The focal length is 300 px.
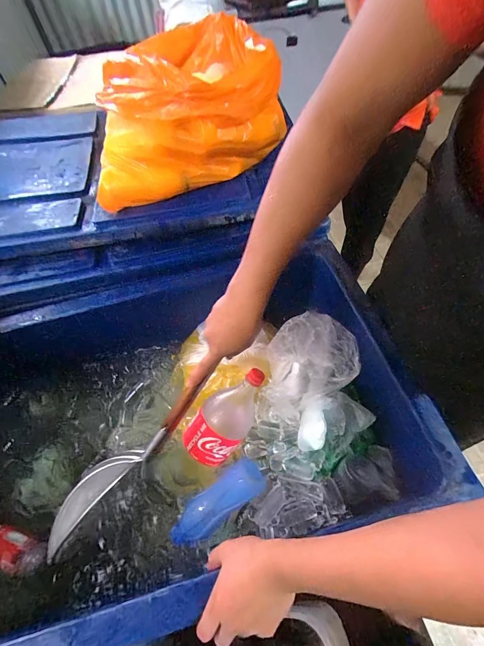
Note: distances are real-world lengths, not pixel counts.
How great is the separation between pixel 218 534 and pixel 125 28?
231.5 cm

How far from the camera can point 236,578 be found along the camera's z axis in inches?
13.31

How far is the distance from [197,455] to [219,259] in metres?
0.419

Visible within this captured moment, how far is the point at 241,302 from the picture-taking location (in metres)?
0.382

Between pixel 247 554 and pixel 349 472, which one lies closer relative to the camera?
pixel 247 554

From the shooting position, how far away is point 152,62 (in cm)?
54.7

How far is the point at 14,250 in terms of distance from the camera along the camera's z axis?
66.0 centimetres

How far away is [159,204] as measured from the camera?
0.681 metres

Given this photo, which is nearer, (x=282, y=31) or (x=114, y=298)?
(x=114, y=298)

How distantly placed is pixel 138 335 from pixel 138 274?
155 millimetres

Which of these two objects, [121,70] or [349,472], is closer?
[349,472]

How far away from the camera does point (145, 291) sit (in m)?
0.693

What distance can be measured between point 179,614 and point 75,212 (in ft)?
2.404

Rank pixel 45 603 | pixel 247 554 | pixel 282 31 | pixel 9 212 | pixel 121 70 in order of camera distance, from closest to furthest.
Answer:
1. pixel 247 554
2. pixel 45 603
3. pixel 121 70
4. pixel 9 212
5. pixel 282 31

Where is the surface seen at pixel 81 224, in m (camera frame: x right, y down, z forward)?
(-0.337, -0.205, 0.669)

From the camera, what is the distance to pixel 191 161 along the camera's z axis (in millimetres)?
629

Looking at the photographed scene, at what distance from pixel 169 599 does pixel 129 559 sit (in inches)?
8.93

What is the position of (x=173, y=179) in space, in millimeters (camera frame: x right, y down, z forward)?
(-137, -289, 644)

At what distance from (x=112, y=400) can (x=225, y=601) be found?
48.9 centimetres

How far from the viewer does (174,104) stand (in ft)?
1.837

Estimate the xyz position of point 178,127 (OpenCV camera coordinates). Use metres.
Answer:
(-0.115, -0.358, 0.590)

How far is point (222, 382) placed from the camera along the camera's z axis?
70.8cm

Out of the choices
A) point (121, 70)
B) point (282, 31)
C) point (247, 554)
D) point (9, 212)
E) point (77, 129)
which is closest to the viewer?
point (247, 554)
